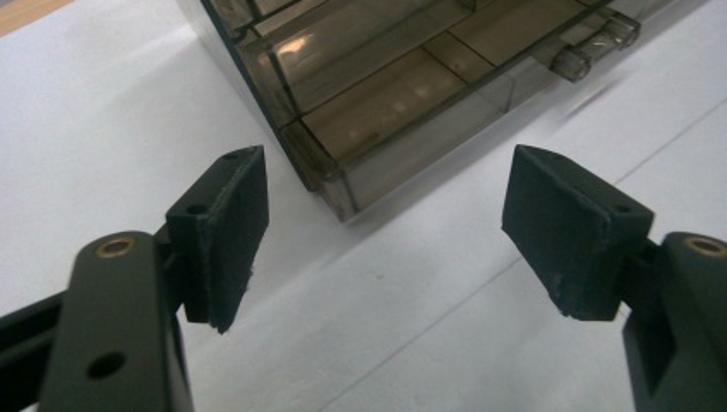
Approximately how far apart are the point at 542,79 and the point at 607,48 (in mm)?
26

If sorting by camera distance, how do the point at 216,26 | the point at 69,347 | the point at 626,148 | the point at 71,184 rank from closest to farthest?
the point at 69,347 → the point at 216,26 → the point at 626,148 → the point at 71,184

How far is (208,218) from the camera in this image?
72mm

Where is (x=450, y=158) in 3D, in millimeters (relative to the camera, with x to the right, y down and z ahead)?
(34, -19, 146)

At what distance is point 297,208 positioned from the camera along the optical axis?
0.479ft

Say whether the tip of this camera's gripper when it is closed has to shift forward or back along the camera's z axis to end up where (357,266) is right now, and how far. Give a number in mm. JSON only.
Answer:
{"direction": "forward", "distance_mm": 24}

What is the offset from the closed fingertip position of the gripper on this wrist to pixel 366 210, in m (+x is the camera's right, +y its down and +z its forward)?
(-0.004, 0.006, 0.033)

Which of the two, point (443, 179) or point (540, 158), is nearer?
point (540, 158)

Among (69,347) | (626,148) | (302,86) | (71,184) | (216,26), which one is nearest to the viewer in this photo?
(69,347)

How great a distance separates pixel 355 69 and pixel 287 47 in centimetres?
2.6

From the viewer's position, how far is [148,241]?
7.0 centimetres

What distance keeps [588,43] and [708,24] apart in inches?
2.73

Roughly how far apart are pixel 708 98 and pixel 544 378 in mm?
125

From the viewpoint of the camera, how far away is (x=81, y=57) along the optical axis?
213 millimetres

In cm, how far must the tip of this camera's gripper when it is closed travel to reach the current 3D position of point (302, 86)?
3.8

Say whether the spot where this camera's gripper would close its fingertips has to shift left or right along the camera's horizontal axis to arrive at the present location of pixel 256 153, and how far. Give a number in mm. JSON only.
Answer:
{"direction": "left", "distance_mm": 33}

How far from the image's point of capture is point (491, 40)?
147 millimetres

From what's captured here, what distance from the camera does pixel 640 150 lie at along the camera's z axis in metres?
0.136

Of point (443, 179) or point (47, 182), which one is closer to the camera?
point (443, 179)

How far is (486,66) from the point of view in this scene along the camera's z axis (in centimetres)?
15.6

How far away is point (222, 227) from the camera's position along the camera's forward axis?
0.076m

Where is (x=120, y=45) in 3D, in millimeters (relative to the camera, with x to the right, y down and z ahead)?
(-140, -93, 213)

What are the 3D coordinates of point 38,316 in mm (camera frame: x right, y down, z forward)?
(-54, 18, 61)

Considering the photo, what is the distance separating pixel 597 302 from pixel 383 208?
7.9cm

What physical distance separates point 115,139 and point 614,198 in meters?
0.201

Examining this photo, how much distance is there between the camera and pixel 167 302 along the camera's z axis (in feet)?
0.199
